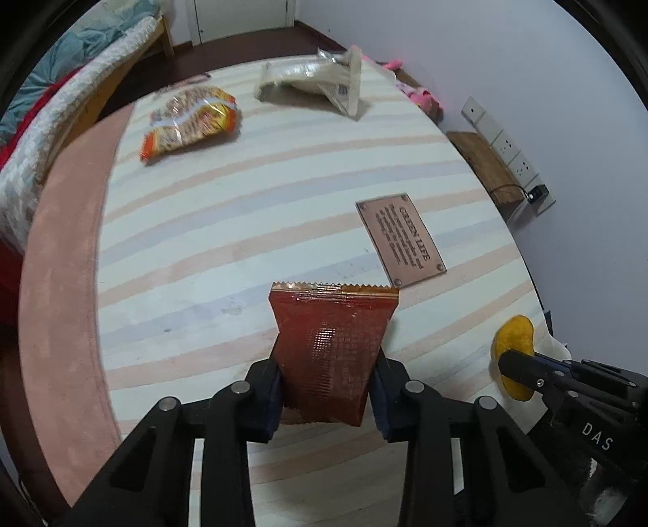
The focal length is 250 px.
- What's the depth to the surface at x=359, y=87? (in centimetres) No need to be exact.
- 20 centimetres
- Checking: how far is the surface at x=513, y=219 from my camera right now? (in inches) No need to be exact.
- 26 inches
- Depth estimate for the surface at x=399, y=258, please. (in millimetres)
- 178 millimetres
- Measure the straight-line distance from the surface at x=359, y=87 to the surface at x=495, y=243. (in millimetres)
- 204 millimetres
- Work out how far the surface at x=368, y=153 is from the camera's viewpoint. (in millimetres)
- 212 millimetres
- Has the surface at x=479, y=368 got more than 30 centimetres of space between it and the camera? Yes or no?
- no
